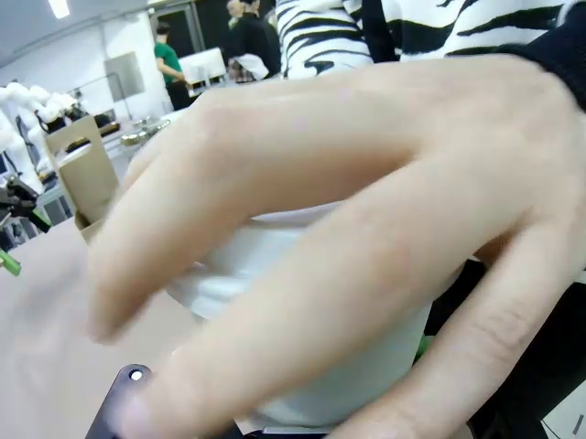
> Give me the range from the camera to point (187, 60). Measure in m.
4.029
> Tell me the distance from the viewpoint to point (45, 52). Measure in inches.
148.0
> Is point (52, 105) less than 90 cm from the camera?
No
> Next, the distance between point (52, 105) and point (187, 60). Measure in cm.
290.7
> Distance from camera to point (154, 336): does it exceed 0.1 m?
Yes
